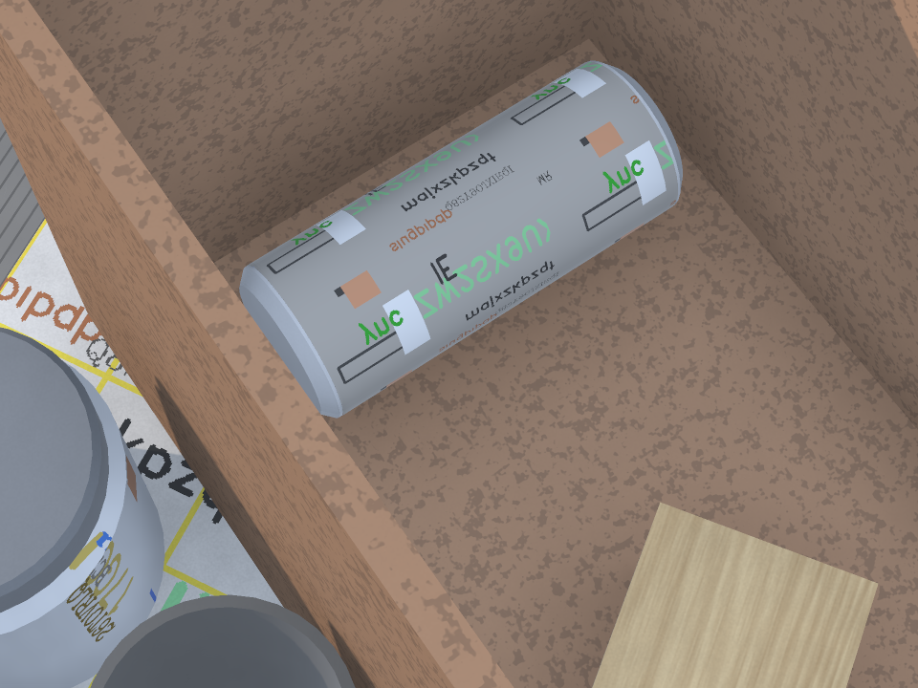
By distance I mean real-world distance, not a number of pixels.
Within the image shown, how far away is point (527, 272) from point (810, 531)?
0.382ft

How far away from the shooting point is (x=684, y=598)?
0.468 m

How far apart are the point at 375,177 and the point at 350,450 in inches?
3.75

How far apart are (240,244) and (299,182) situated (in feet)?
0.095

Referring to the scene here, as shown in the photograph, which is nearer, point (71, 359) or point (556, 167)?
point (556, 167)

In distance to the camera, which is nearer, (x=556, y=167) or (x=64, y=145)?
(x=64, y=145)

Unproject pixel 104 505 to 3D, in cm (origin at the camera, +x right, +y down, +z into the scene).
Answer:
(-9.1, 4.2, 45.9)

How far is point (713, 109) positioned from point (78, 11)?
213 millimetres

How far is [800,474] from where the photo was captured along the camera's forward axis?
0.546 m

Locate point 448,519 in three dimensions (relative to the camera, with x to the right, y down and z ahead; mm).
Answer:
(-3, 53, 539)

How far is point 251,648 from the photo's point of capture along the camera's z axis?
45.1cm

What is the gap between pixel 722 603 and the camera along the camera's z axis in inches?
18.40

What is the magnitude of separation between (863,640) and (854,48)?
177 mm

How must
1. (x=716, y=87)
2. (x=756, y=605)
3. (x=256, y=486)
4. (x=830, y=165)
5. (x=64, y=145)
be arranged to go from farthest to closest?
(x=716, y=87)
(x=830, y=165)
(x=756, y=605)
(x=256, y=486)
(x=64, y=145)

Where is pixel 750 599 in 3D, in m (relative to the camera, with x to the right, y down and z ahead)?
(0.077, 0.067, 0.468)

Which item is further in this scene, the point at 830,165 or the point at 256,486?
the point at 830,165

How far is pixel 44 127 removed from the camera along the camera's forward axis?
0.376 meters

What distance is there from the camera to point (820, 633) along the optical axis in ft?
1.524

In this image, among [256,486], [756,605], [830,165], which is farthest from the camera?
[830,165]

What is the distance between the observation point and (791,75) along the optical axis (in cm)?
49.8

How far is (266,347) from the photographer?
1.067 feet

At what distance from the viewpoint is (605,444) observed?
54.9 centimetres
